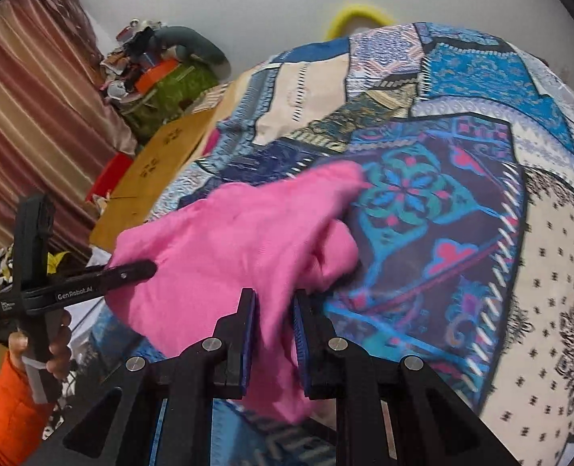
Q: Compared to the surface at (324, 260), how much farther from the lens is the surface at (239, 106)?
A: 35 cm
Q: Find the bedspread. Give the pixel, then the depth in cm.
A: (439, 212), 15 cm
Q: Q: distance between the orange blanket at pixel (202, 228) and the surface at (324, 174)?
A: I'd need a view that shows the orange blanket, and this one doesn't.
